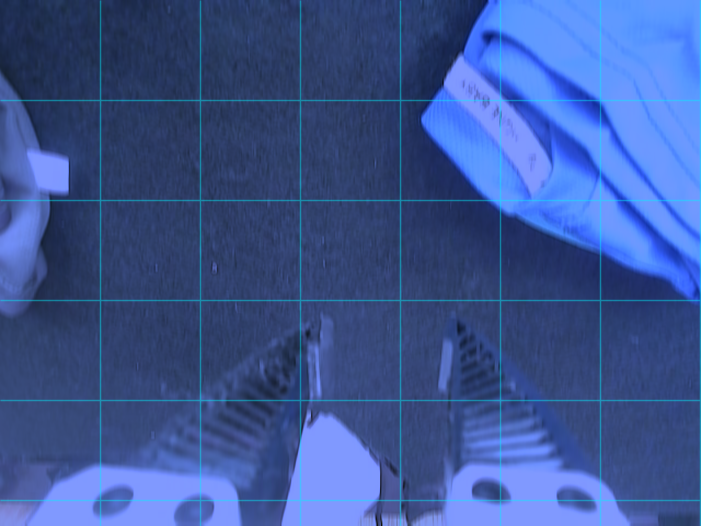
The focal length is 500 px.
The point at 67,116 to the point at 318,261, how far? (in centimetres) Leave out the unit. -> 12.1
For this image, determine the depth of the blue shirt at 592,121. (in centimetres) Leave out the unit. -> 15.2
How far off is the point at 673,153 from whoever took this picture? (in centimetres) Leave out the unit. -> 15.6
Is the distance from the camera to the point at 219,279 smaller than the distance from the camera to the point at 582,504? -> no
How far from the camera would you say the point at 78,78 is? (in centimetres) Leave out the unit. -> 19.9
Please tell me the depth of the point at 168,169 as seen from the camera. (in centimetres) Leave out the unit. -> 21.4
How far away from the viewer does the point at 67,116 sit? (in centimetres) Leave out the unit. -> 20.6
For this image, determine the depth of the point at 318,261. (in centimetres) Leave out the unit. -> 23.0
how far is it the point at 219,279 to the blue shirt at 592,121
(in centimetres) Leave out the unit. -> 16.8
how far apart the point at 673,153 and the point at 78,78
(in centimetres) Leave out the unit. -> 21.7
